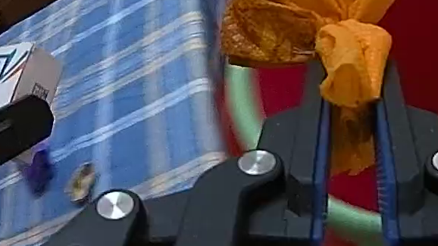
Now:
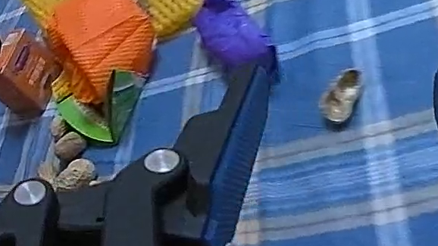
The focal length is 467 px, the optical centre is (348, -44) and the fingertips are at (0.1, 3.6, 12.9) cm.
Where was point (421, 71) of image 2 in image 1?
[132, 160]
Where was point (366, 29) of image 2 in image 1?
[106, 132]
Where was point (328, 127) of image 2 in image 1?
[77, 205]
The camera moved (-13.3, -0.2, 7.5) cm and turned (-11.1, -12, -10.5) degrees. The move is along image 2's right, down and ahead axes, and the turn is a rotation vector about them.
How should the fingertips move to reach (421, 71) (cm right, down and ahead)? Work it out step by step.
Match in image 1: (132, 160)
Lens distortion: too large to triangulate
Estimated depth ≈ 22.4 cm
Right of the camera ≈ 3.6 cm
Down from the camera ≈ 5.7 cm
From the fingertips = (right, down, depth) - fingertips = (3.6, 5.7, 22.4) - (0.1, 3.6, 12.9) = (3.5, 2.1, 9.5) cm
Between the fingers? no
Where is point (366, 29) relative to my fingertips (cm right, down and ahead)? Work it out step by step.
Match in image 1: (106, 132)
Lens distortion: too large to triangulate
Estimated depth ≈ 25.7 cm
Right of the camera = (x - centre x) · depth / focal length = (366 - 348) · 25.7 / 467 = 1.0 cm
Down from the camera = (y - centre y) · depth / focal length = (29 - (-44)) · 25.7 / 467 = 4.0 cm
From the fingertips = (right, down, depth) - fingertips = (1.0, 4.0, 25.7) - (0.1, 3.6, 12.9) = (0.9, 0.4, 12.8) cm
Between the fingers? no
